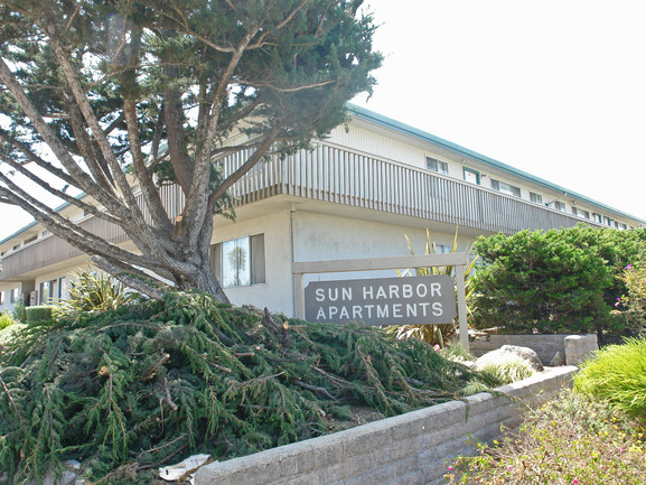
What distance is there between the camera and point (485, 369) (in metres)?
6.24

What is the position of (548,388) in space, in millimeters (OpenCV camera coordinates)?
(2570, 1663, 5920)

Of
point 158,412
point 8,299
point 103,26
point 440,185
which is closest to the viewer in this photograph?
point 158,412

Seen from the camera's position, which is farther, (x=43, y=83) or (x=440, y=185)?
(x=440, y=185)

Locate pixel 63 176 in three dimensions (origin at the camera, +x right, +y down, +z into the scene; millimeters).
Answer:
(-3907, -994, 7687)

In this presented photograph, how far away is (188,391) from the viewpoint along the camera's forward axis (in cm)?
363

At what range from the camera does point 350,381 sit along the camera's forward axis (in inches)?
193

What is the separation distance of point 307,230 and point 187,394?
26.8 feet

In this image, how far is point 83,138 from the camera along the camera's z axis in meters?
7.66

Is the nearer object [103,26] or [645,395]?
[645,395]

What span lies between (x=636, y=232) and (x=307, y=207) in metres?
8.72

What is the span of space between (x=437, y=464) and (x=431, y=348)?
1.65m

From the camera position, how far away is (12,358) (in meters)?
4.02

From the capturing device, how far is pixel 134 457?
3295 millimetres

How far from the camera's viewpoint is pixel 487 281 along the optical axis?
942cm

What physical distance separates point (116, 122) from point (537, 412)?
791cm

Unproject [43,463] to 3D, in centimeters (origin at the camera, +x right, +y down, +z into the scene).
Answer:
(-167, 132, 305)

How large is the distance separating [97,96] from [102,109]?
0.23 metres

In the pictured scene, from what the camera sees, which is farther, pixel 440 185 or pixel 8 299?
pixel 8 299

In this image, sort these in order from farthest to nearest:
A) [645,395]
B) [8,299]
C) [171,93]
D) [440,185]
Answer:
[8,299]
[440,185]
[171,93]
[645,395]

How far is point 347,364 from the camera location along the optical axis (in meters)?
4.98

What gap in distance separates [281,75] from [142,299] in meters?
3.47

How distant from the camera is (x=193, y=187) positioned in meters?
7.32
